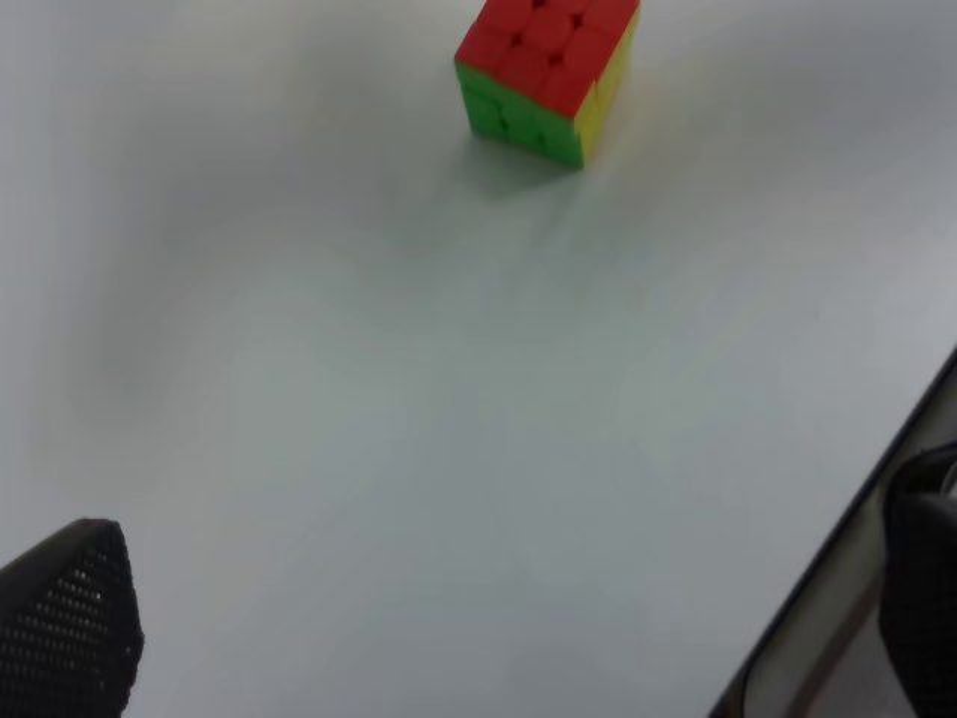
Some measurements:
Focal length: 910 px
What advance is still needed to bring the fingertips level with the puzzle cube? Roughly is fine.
That'd be 28 cm.
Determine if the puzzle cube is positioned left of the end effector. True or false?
false
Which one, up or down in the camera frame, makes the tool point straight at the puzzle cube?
Head up to aim at the puzzle cube.
